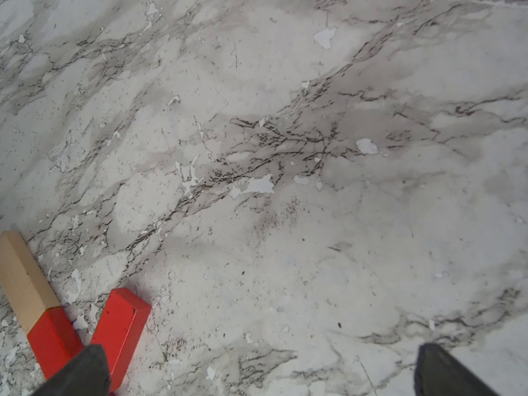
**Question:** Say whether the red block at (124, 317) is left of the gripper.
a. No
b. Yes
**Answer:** b. Yes

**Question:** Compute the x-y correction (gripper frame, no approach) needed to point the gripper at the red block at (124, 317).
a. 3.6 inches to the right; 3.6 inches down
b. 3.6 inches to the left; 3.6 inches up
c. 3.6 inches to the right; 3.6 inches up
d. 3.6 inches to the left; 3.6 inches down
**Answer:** d. 3.6 inches to the left; 3.6 inches down

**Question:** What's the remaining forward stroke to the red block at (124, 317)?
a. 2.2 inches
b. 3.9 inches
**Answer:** b. 3.9 inches

